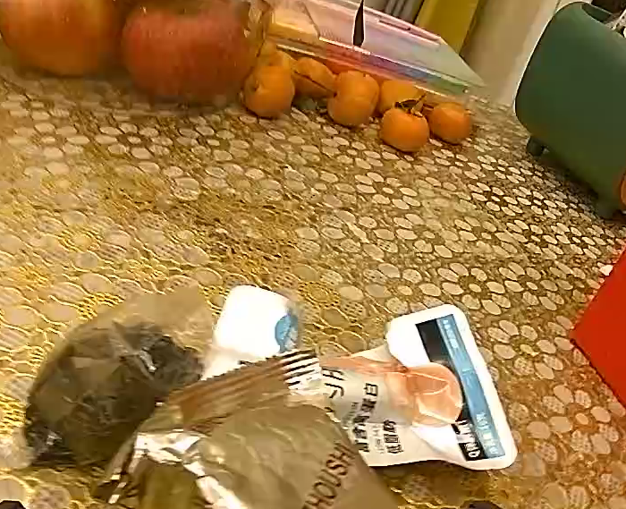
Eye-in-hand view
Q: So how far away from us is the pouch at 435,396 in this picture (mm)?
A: About 245mm
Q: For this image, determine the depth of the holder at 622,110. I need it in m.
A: About 0.469m
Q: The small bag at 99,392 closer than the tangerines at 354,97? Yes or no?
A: Yes
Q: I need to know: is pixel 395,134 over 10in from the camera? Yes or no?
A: Yes
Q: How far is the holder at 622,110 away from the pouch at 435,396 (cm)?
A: About 34.0cm
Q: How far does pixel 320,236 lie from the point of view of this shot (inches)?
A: About 13.5in
